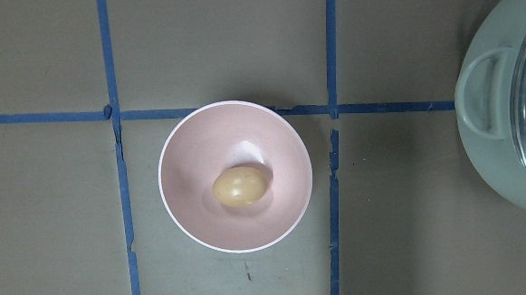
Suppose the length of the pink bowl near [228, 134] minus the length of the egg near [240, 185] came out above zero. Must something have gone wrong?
no
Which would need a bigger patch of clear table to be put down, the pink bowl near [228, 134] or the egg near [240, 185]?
the pink bowl
